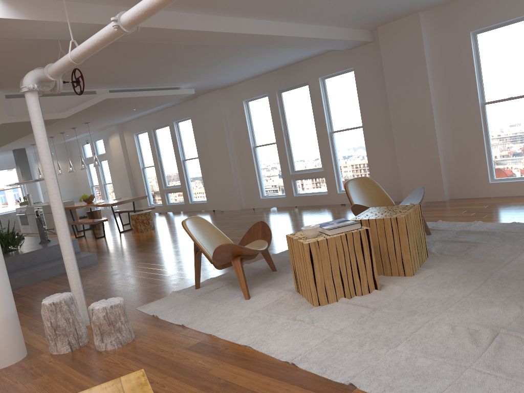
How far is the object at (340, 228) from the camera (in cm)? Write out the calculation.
Edge pixels: (319, 231), (357, 222)
True size ≈ 31.9 cm
Size in pixels = √((357 - 319)² + (231 - 222)²) = 39 px
Focal length ≈ 450 px
Depth = focal length · true size / size in pixels = 450 · 31.9 / 39 = 368.1 cm
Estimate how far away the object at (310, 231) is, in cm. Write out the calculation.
Edge pixels: (301, 229), (319, 229)
True size ≈ 14.1 cm
Size in pixels = 319 - 301 = 18 px
Depth = focal length · true size / size in pixels = 450 · 14.1 / 18 = 352.5 cm
